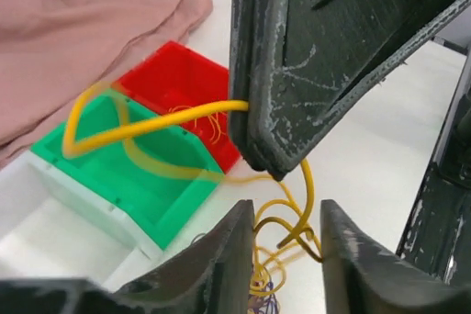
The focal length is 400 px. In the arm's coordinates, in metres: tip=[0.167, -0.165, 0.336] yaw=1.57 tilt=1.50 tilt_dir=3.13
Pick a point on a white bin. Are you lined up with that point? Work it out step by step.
White bin: at (5, 228)
Where the gripper would land if lowered vertically: (285, 205)
Error right in the picture ~ -0.283 m
Error up in the picture ~ 0.123 m, after correcting for the viewing angle (in raw pixels, the point is below the landing spot)
Picture right, in the arm's axes = (cos(yaw), sin(yaw)) = (cos(1.57), sin(1.57)) = (0.001, 1.000)
Picture up, in the arm's axes = (-sin(yaw), cos(yaw)) = (-1.000, 0.001)
Move = error right * picture right + error up * picture up = -0.283 * (0.001, 1.000) + 0.123 * (-1.000, 0.001) = (-0.123, -0.283) m
Target = tip + move = (0.167, -0.165) + (-0.123, -0.283) = (0.044, -0.448) m
Length of the move = sqrt((-0.123)**2 + (-0.283)**2) = 0.309 m
Lined up (within 0.02 m)? 0.309 >= 0.02, so no
